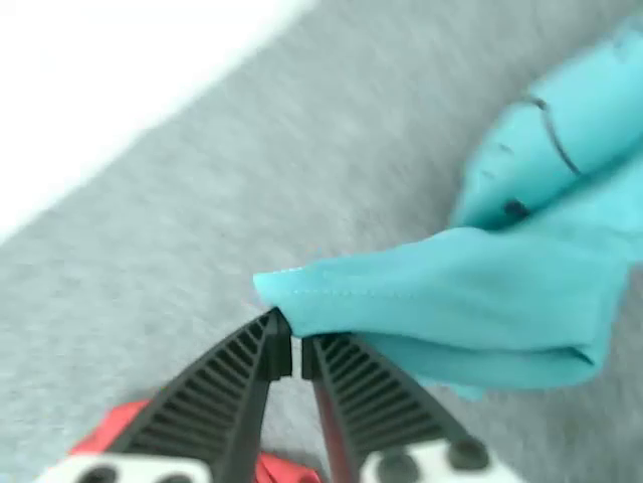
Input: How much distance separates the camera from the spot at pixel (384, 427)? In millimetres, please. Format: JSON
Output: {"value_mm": 86}
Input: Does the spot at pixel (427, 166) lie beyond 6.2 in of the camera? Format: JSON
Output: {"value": true}
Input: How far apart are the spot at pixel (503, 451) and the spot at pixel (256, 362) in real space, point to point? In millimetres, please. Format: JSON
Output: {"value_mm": 250}
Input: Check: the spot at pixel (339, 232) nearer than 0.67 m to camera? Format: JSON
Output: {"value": true}
